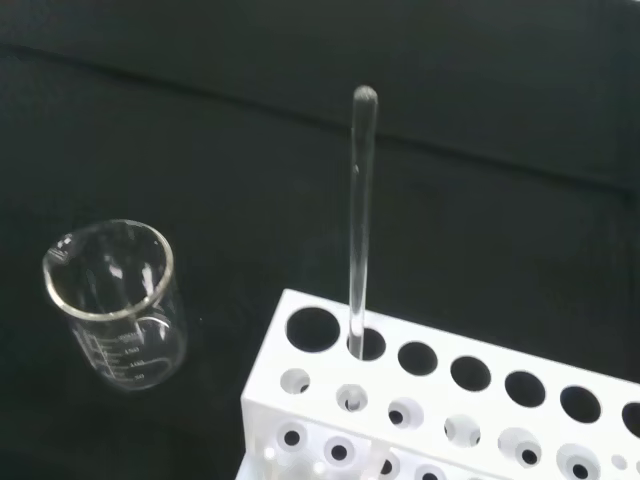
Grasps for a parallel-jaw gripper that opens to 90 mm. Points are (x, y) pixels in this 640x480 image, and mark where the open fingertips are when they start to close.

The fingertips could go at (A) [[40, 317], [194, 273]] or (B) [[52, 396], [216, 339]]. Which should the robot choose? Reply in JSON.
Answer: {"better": "A", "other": "slips"}

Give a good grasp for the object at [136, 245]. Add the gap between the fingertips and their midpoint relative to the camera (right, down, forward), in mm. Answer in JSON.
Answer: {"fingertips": [[40, 321], [193, 266]], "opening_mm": 90, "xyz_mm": [-120, 31, 364]}

